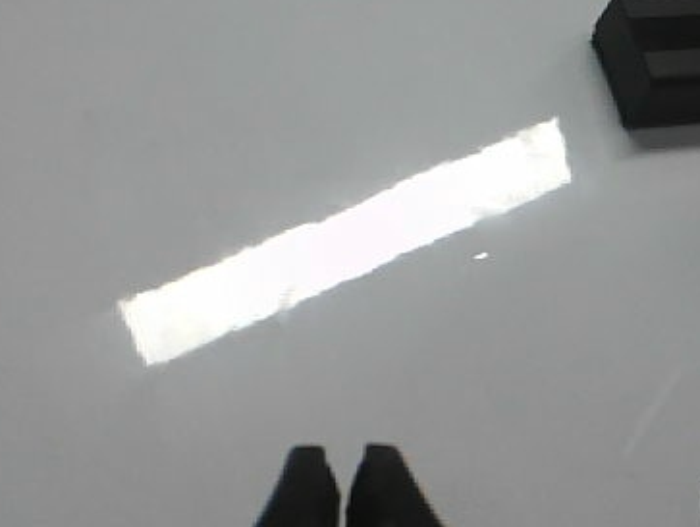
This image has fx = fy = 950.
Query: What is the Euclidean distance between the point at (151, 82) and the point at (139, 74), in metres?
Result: About 0.006 metres
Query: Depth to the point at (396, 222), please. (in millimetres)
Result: About 346 millimetres
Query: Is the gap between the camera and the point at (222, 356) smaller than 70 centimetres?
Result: Yep
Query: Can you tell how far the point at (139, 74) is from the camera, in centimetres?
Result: About 37.1 centimetres
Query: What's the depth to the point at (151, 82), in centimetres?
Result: About 36.9 centimetres
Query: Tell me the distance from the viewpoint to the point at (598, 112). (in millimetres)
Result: About 380 millimetres
